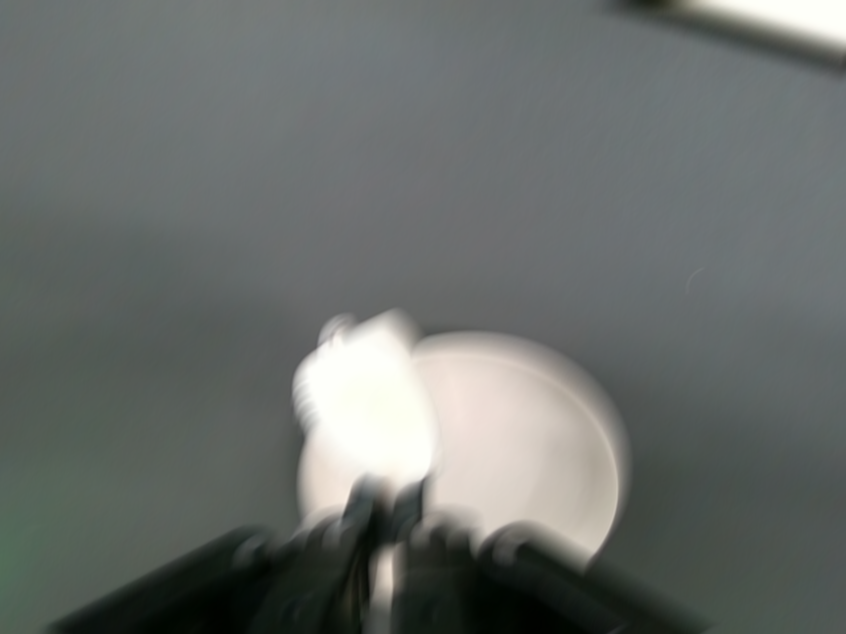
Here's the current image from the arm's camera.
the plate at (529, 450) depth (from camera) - 13.0 inches.
